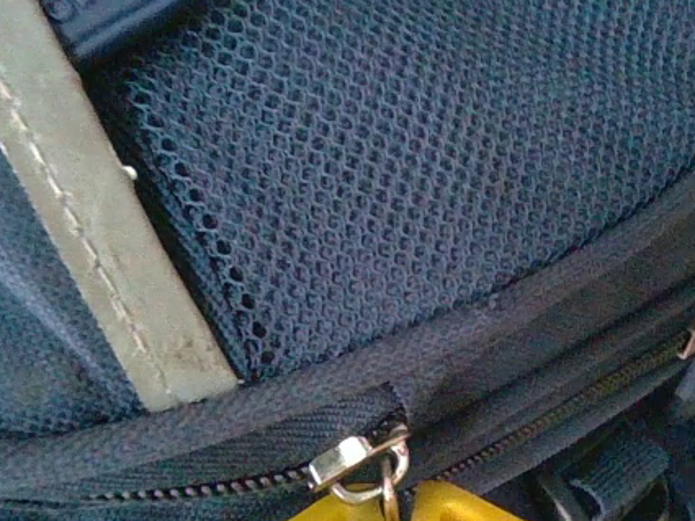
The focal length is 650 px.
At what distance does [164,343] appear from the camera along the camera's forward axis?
0.078 m

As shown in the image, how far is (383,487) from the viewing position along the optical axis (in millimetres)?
79

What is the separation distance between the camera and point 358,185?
0.287 ft

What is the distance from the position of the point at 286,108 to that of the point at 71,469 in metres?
0.053

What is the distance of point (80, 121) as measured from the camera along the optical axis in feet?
0.268

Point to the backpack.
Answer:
[404, 102]

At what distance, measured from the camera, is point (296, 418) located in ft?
0.267

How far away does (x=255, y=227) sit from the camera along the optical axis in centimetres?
8.5

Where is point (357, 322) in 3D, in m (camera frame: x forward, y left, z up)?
(0.083, -0.001, -0.008)

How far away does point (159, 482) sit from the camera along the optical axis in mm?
80

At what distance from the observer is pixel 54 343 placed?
8.0 centimetres

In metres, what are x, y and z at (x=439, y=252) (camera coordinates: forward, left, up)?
(0.085, -0.012, 0.001)

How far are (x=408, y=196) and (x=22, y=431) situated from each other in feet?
0.183

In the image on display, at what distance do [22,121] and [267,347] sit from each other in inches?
1.56

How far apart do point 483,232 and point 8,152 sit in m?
0.060
